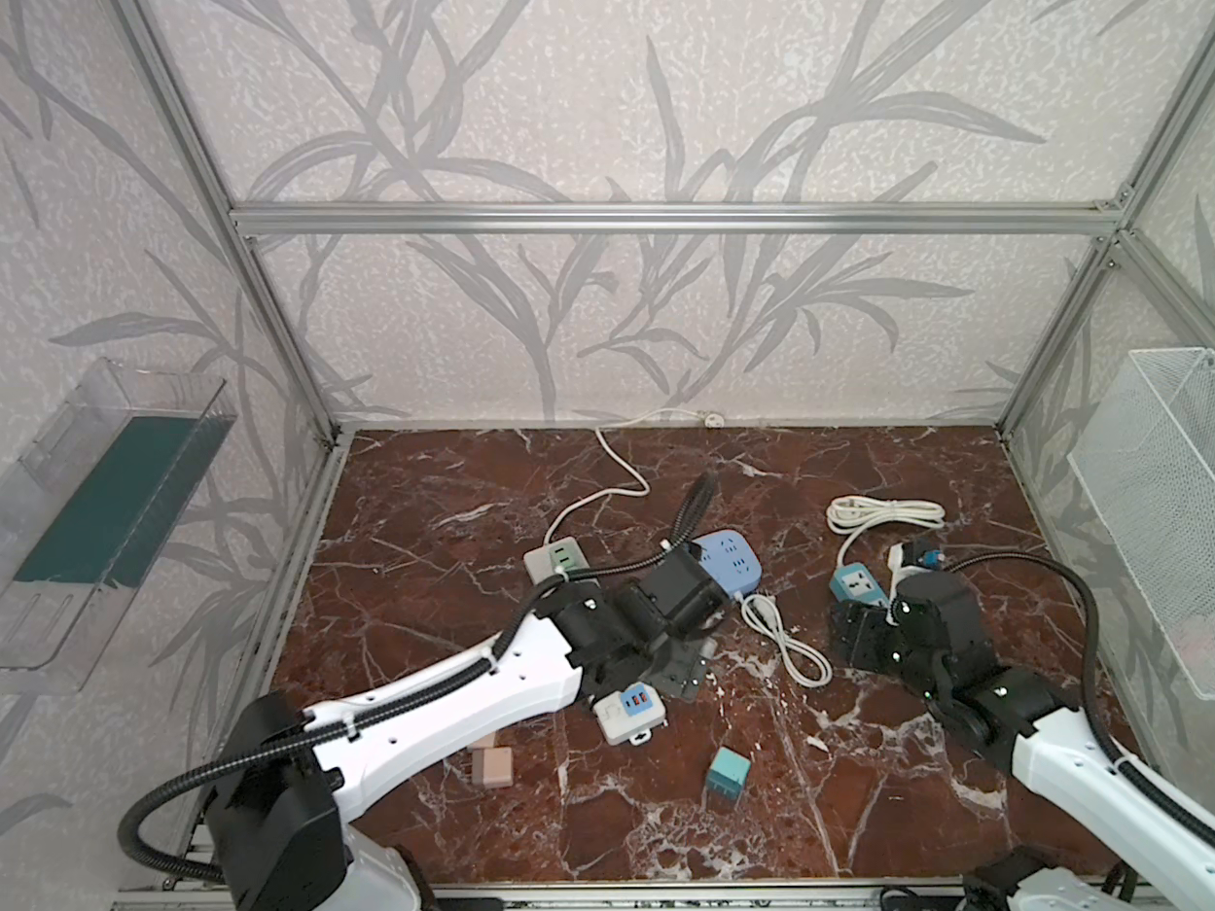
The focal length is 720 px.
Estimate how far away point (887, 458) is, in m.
1.22
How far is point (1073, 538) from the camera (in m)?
1.13
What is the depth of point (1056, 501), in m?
1.18
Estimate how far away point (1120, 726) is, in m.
0.92
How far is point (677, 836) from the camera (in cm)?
82.7
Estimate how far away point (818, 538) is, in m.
1.10
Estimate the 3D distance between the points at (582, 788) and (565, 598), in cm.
41.1
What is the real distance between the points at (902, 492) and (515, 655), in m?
0.84
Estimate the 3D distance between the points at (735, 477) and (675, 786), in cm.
50.7
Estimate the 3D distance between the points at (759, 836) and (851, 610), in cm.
29.2
